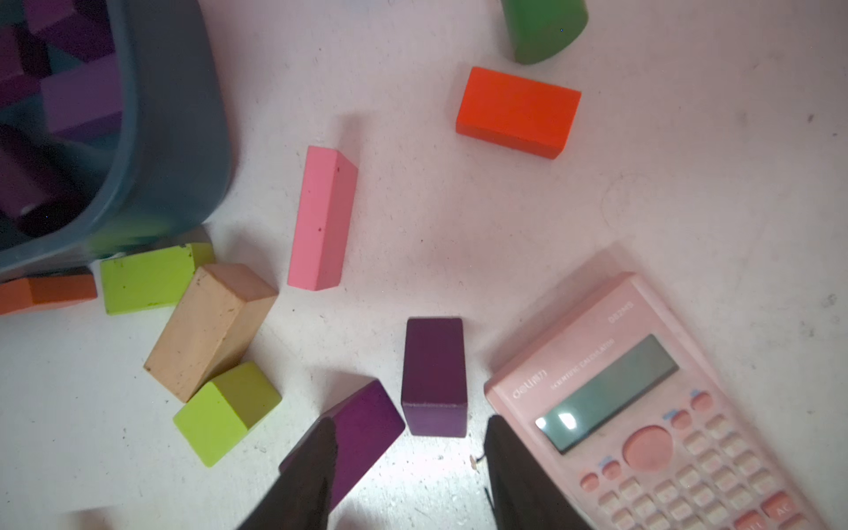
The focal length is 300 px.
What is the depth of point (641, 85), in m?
0.14
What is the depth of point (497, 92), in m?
0.14
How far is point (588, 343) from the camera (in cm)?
13.0
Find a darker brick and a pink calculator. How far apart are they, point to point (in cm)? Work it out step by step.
Darker brick: at (433, 376), depth ~ 13.7 cm
Pink calculator: at (643, 413), depth ~ 13.1 cm
Difference across the image ~ 9.4 cm
Depth difference = 13.7 - 13.1 = 0.6 cm
Total distance = sqrt(difference across the image**2 + depth difference**2) = sqrt(9.4**2 + 0.6**2) = 9.4 cm
